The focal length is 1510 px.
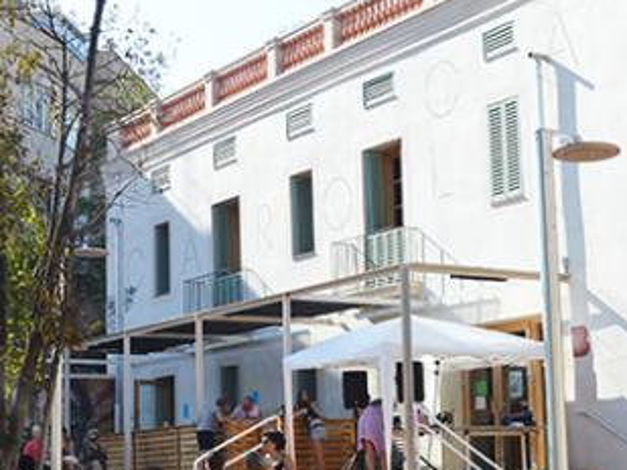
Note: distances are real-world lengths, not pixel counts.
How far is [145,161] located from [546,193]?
61.9ft

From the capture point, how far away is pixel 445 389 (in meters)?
22.5

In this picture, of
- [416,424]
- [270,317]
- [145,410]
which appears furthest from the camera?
[145,410]

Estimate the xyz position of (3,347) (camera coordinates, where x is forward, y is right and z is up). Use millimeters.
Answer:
(11231, -2330, -847)

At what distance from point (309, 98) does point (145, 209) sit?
6345 millimetres

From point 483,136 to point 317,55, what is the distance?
4596 millimetres

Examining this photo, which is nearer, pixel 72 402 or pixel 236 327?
pixel 236 327

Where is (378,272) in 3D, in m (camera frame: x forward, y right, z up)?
(19.40, 0.82, -0.48)

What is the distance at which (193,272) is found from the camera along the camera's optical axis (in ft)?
92.9

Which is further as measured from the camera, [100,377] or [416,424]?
[100,377]

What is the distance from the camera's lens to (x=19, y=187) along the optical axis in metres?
11.7

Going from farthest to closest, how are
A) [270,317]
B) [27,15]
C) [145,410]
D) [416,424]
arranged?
[145,410], [270,317], [416,424], [27,15]

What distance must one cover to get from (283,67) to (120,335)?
213 inches

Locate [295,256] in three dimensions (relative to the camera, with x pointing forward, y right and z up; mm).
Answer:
(25291, -310, -356)

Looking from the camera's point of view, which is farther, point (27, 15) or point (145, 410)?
point (145, 410)

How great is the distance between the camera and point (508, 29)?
21195 mm

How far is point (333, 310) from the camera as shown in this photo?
76.2ft

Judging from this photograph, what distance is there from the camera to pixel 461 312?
2154 centimetres

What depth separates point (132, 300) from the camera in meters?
30.6

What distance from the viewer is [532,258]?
20602mm

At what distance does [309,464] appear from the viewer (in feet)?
73.4

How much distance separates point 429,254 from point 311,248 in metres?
3.28

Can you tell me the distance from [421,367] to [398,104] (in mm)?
4015
